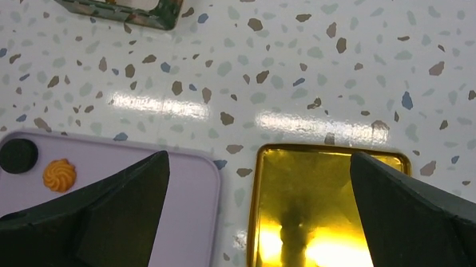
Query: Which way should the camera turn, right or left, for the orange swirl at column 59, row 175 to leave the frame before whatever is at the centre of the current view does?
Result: Right.
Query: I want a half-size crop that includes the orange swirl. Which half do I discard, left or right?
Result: Right.
